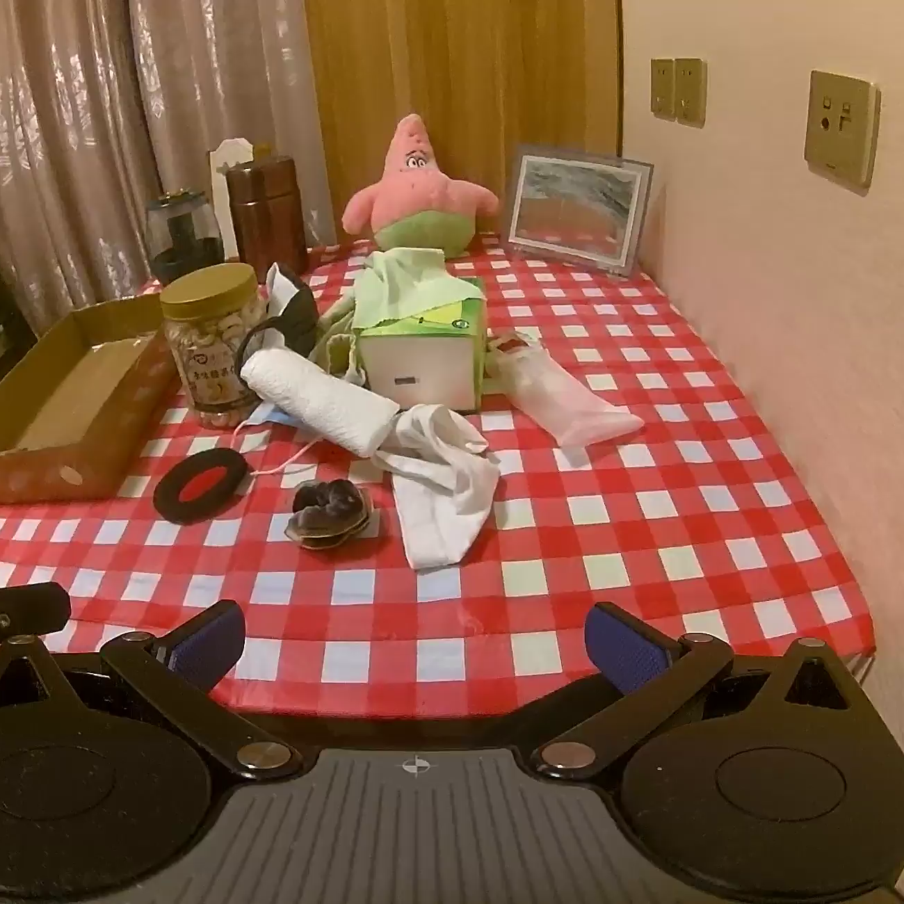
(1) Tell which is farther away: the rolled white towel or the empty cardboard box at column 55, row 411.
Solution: The empty cardboard box.
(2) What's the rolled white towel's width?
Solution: 4.4 centimetres.
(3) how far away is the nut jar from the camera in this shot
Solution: 41.4 centimetres.
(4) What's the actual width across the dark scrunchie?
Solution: 5.4 centimetres.
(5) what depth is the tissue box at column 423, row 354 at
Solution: 40.8 centimetres.
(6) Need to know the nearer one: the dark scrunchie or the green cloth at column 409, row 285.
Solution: The dark scrunchie.
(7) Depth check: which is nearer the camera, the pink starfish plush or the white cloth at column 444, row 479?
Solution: The white cloth.
